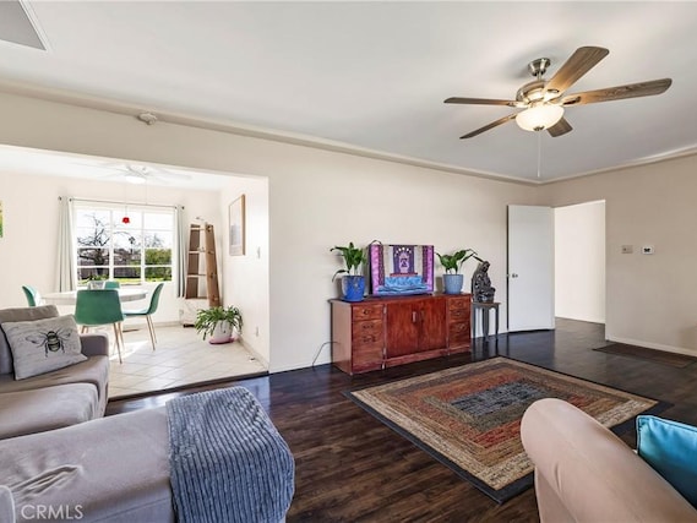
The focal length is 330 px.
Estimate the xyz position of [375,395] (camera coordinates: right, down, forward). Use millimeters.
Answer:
(243, 1198, 2951)

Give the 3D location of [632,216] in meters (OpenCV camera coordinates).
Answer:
(3.97, -0.63, 4.56)

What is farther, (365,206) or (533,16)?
(365,206)

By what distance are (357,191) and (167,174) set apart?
2984 millimetres

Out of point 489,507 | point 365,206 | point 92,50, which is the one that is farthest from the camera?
point 365,206

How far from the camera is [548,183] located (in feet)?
18.4

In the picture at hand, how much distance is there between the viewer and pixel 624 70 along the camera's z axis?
2.25 m

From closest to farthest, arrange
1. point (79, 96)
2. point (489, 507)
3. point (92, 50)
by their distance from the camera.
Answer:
point (489, 507), point (92, 50), point (79, 96)

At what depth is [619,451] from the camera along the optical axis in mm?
900

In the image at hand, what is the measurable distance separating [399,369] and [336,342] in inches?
30.5

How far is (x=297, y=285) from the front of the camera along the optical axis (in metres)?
3.67

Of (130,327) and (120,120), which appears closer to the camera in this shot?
(120,120)

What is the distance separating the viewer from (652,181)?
4.36 metres

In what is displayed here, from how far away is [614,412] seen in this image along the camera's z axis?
8.32ft

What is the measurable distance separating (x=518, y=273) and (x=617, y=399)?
276 cm

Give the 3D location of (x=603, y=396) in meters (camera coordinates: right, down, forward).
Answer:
(2.20, 1.17, 2.83)

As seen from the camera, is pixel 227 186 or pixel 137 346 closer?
pixel 137 346

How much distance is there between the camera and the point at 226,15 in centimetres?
177

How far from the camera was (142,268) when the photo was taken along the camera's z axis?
5.95 meters

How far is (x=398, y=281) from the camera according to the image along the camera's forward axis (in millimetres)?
4127

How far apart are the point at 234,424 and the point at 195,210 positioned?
5573mm

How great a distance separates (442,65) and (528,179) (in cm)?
400

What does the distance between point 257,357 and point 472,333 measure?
3.06 m
